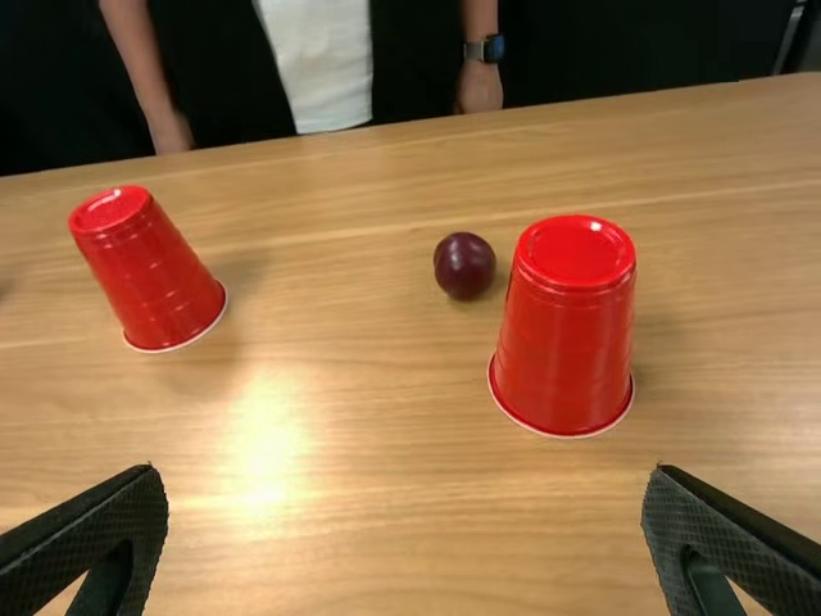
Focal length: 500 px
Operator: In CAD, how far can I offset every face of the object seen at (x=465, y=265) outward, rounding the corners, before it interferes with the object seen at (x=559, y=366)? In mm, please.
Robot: 66 mm
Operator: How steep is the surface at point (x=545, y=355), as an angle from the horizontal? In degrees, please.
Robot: 83 degrees
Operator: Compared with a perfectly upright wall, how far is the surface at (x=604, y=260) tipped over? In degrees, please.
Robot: 88 degrees
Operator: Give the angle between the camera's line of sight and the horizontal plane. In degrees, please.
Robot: 45 degrees
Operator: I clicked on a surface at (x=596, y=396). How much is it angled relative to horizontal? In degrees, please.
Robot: 82 degrees
